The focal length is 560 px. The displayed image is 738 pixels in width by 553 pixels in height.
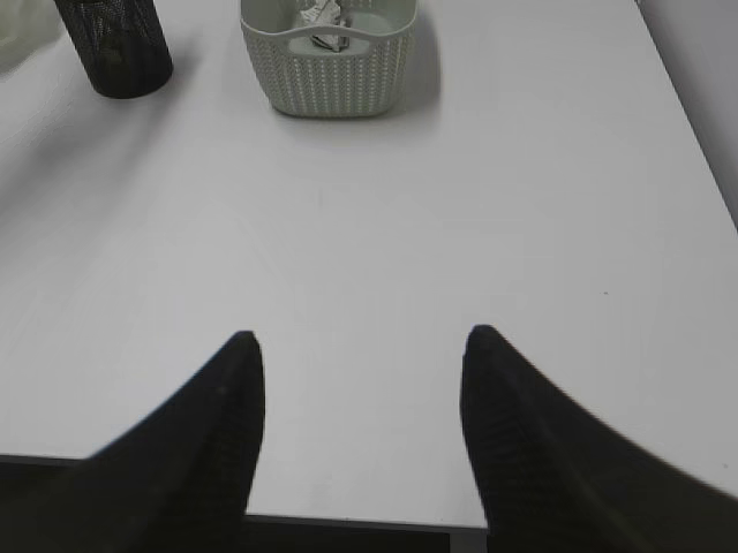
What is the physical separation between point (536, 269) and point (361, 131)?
0.197 metres

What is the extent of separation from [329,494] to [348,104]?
0.315 meters

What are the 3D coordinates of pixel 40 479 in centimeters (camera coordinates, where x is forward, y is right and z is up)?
(32.9, -19.1, -12.9)

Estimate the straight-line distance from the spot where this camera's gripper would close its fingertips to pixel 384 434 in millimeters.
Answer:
233

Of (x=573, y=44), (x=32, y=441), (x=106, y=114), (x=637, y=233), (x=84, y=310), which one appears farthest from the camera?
(x=573, y=44)

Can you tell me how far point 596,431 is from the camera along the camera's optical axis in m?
0.081

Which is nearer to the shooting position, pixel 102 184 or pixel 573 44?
pixel 102 184

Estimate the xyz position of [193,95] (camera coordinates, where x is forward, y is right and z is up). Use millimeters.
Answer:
(530, -166, 150)

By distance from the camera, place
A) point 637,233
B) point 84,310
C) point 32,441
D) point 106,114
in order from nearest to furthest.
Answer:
point 32,441 < point 84,310 < point 637,233 < point 106,114

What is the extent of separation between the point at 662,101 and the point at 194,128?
0.424 meters

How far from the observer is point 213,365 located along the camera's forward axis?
0.100 meters

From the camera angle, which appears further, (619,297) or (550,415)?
(619,297)

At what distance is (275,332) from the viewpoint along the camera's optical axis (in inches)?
14.93

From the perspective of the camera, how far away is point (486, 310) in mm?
390

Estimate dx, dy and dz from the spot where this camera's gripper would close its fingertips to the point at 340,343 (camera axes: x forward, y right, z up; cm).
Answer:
(25.3, -1.9, -3.3)

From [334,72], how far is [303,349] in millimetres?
228

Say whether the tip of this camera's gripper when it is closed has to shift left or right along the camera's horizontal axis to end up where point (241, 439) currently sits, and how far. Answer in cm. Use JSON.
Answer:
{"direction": "left", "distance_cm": 2.2}

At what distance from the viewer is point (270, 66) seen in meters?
0.464

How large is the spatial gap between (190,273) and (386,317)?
145 mm

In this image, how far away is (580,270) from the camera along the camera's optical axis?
41.0cm

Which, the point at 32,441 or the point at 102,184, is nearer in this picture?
the point at 32,441

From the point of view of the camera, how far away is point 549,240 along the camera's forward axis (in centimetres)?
42.7

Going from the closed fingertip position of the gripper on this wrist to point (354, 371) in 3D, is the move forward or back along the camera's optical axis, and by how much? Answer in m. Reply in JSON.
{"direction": "forward", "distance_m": 0.242}

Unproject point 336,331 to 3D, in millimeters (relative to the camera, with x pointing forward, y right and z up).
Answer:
(380, -24, -51)

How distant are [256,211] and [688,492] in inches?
15.89

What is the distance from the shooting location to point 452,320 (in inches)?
15.16

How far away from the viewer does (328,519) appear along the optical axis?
1.029 feet
